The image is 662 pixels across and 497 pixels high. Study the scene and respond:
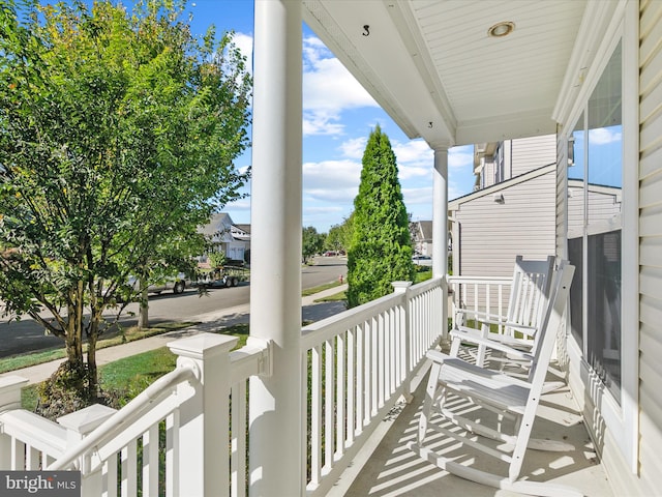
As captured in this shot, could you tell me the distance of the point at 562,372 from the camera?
11.5ft

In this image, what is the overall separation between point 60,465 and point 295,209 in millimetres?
880

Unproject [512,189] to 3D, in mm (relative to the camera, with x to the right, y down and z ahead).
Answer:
(3828, -1232, 7707)

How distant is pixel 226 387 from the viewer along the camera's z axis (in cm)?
101

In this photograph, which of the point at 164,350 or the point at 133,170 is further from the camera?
the point at 164,350

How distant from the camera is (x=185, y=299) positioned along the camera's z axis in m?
9.95

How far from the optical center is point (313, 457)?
1.59 metres

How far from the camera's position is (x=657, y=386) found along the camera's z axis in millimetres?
1337

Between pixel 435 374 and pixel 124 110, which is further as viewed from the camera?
pixel 124 110

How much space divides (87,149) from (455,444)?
5.06 meters

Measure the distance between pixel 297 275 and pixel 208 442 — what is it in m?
0.56

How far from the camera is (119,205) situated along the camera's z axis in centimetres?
467

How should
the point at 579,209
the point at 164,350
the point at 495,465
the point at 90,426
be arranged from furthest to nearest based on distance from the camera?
the point at 164,350 → the point at 579,209 → the point at 495,465 → the point at 90,426

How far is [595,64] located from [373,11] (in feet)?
4.94

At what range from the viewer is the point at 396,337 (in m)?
2.69

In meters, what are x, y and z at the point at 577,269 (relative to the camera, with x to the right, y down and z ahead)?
(1.97, 0.17, 2.92)

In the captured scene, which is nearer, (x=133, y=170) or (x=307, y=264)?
(x=133, y=170)

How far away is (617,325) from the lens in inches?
73.0

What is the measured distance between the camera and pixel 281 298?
1229mm

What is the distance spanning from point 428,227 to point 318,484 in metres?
27.0

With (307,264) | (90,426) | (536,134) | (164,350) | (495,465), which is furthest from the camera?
(307,264)

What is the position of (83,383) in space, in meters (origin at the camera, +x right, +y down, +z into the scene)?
(-3.08, 1.68, 4.54)

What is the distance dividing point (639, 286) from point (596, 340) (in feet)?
3.02
